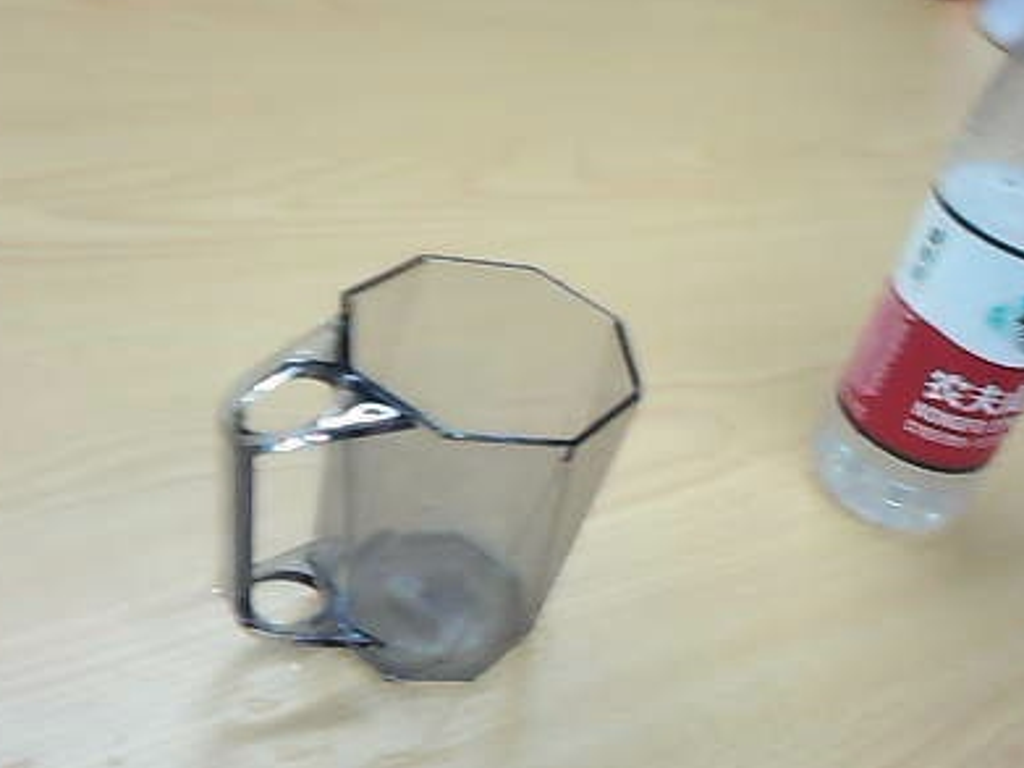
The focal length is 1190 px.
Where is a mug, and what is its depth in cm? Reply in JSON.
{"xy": [488, 386], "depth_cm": 35.4}
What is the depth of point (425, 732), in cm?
33.6
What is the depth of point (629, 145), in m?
0.673
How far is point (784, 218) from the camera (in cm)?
64.7
